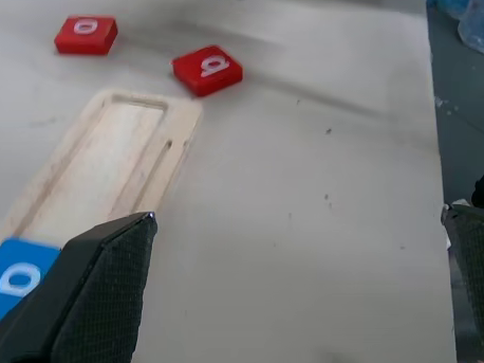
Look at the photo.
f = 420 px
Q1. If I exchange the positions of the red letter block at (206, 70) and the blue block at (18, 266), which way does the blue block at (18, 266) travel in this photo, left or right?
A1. Right

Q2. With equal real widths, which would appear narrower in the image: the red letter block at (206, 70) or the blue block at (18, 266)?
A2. The red letter block

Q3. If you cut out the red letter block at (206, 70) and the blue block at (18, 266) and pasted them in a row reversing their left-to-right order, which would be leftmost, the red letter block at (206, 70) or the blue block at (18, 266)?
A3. The red letter block

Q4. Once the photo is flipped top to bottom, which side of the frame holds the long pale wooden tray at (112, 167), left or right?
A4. Left

